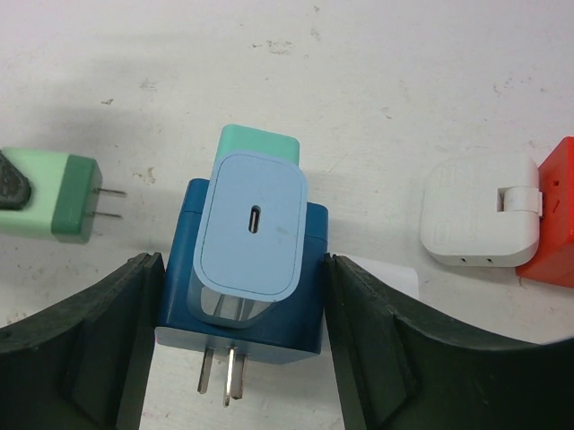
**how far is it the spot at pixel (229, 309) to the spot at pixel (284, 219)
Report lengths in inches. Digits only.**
1.1

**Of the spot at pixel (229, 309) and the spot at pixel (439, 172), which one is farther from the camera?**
spot at pixel (439, 172)

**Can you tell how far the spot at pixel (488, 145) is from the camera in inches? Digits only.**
10.8

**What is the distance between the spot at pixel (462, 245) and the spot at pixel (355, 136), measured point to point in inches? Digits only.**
4.4

